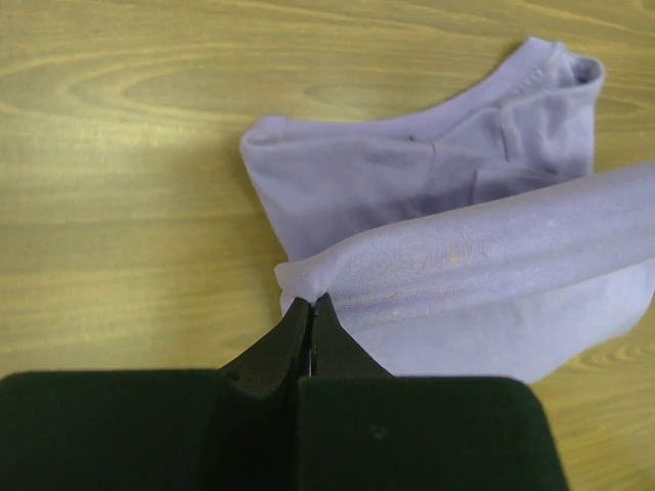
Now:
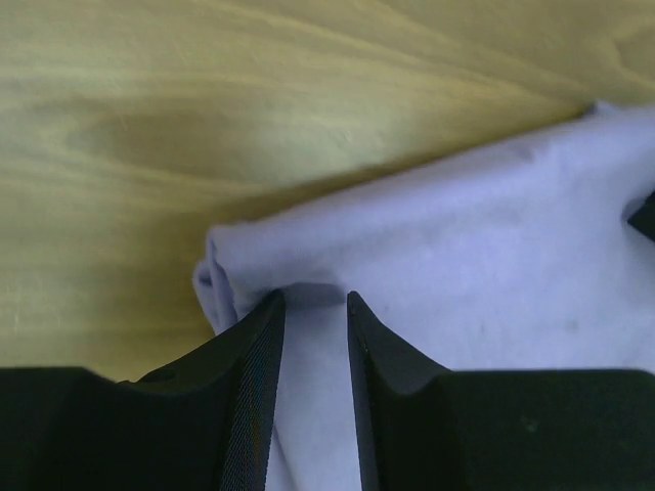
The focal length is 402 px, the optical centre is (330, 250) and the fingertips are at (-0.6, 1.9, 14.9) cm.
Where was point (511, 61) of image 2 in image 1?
[425, 10]
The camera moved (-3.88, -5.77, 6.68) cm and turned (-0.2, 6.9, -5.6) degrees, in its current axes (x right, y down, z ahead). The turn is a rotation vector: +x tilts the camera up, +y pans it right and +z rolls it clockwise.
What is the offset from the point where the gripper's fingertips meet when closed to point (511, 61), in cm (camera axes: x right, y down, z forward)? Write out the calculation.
Match in image 1: (425, 10)
Lens distortion: small
With the camera's turn undone = (425, 10) rotated by (0.2, -6.9, 5.6) degrees = (398, 22)
Parallax in x = 398 − 511 = -113 px
Pixels from centre = 398 − 330 = 68 px
Depth = (focal length × move right − pixels from centre × move ahead) ÷ parallax = (402 × (-3.88) − 68 × 6.68) ÷ (-113) = (-1559.76 − 454.24) ÷ (-113) = -2014 ÷ (-113) = 17.8 cm
Right of the camera ≈ 8.1 cm
Down from the camera ≈ -8.5 cm
Offset = (right, down, depth) − fingertips = (8.1, -8.5, 17.8) − (-0.6, 1.9, 14.9) = (8.7, -10.4, 2.9) cm
If I closed now, would that point be between the fingertips? no
